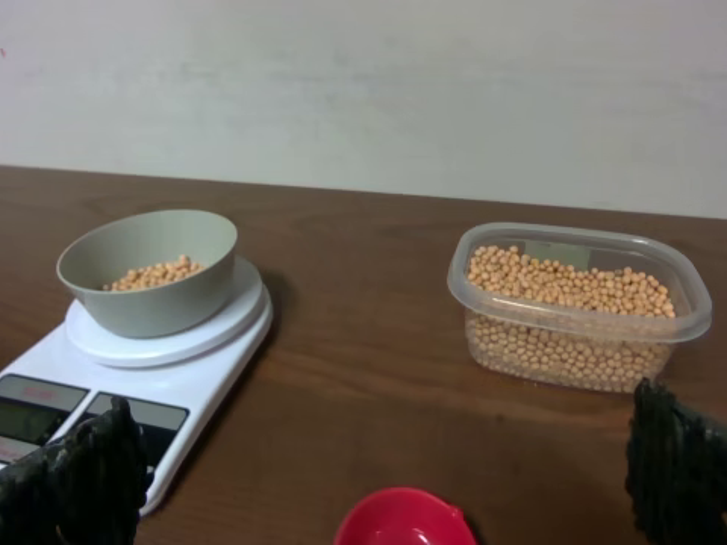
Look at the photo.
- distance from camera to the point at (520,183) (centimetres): 59.7
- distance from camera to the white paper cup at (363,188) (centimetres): No white paper cup in view.
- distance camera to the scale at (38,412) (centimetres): 30.8
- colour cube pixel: Not visible.
